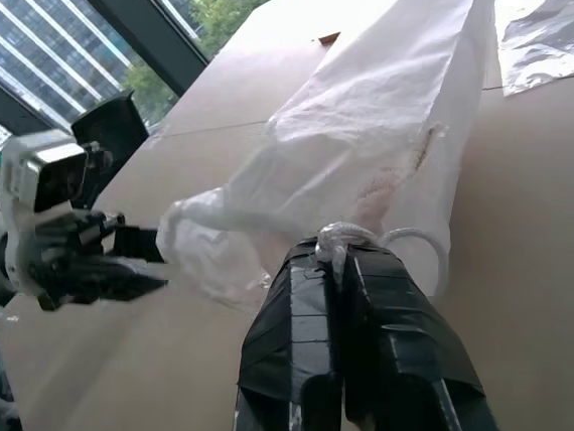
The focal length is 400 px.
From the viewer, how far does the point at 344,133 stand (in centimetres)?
15.8

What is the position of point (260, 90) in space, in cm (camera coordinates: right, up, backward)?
(-3.6, 16.9, -53.6)

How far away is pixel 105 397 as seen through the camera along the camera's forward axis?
0.306 m

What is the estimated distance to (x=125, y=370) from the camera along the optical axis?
1.022ft

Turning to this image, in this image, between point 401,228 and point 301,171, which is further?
point 301,171

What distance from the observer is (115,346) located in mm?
342

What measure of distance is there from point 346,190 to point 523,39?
8.71 inches

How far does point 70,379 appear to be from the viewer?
0.357 m

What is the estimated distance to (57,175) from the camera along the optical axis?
253 millimetres

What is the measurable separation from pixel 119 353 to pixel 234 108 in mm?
354

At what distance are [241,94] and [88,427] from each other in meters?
0.442

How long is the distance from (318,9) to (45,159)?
484 millimetres

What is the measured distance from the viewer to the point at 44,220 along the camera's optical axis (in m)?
0.266

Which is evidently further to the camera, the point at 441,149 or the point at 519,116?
the point at 519,116

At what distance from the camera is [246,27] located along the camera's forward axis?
812 millimetres

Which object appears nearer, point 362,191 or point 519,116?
point 362,191

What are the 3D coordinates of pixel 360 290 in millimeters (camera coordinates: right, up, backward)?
(13, -13, -69)
